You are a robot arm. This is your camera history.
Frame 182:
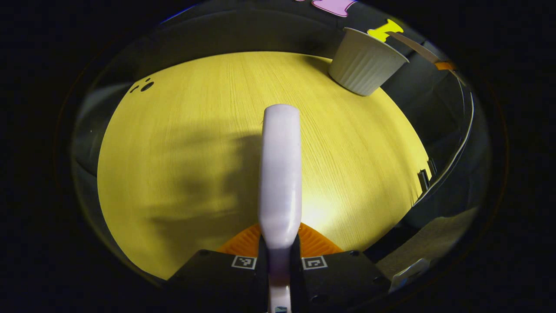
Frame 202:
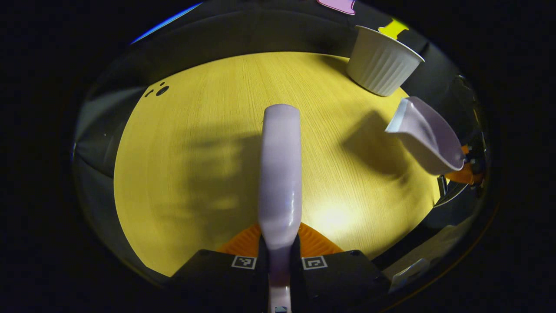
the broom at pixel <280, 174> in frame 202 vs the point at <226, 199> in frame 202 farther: The point at <226, 199> in frame 202
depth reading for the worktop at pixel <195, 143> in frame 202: 20 centimetres
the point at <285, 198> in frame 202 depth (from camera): 10 centimetres
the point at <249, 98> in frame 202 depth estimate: 23 centimetres
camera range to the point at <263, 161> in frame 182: 11 centimetres
